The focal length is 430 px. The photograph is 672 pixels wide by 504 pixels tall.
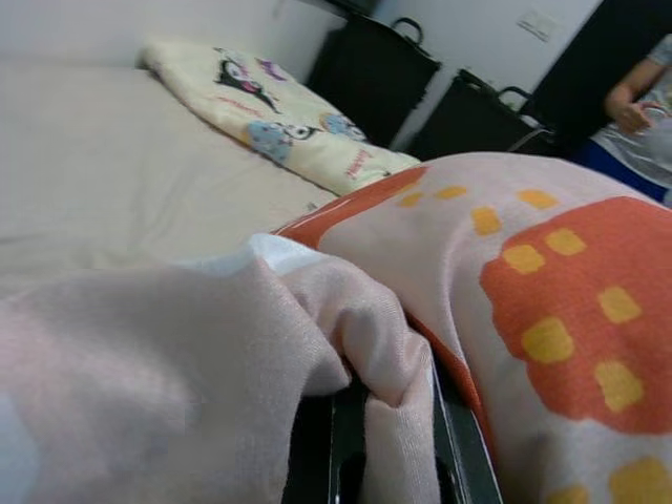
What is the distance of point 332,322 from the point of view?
0.07 meters

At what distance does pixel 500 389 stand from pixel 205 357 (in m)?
0.05

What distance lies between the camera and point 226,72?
1179 millimetres

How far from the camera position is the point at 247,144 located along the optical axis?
3.440 feet

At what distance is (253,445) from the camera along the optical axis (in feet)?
0.20

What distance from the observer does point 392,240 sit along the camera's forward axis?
0.349ft

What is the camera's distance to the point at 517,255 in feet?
0.33

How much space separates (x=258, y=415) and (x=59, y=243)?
64.3 centimetres

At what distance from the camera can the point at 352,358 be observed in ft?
0.22

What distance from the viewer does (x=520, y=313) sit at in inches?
3.25

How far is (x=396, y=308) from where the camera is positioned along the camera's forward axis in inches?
2.86

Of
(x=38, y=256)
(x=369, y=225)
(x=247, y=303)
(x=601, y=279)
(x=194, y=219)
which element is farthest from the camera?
(x=194, y=219)

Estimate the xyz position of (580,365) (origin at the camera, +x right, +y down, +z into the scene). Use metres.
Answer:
(0.042, 0.020, 0.074)

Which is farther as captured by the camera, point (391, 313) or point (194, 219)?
point (194, 219)

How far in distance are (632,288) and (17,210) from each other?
2.339 ft

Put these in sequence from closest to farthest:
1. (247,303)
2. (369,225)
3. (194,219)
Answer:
(247,303)
(369,225)
(194,219)

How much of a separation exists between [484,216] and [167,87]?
43.46 inches

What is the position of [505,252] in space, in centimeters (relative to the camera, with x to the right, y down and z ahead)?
(4.1, 0.1, 10.4)

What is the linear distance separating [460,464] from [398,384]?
1.5 centimetres

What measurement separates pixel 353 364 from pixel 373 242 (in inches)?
1.75

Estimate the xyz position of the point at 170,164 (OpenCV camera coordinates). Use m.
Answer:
(-0.337, -0.171, 0.851)

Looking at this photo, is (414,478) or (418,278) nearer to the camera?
(414,478)
